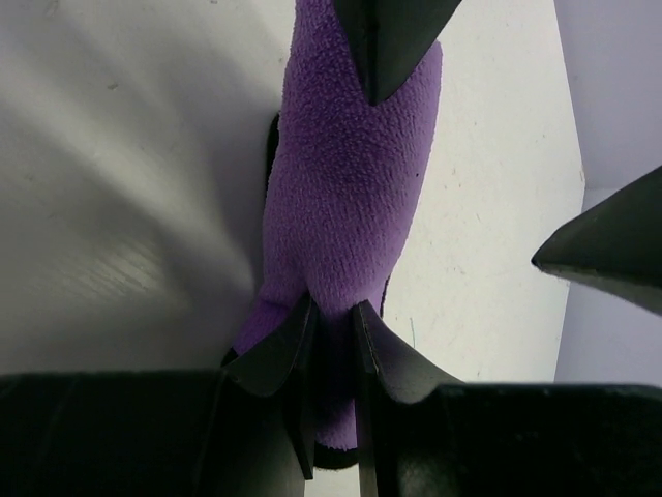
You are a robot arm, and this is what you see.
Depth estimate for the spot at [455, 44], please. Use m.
around 0.316 m

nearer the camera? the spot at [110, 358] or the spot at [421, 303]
the spot at [110, 358]

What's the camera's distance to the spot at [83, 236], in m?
around 0.121 m

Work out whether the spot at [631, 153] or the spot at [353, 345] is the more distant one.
the spot at [631, 153]

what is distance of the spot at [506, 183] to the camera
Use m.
around 0.418 m

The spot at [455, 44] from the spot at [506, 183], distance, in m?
around 0.159 m

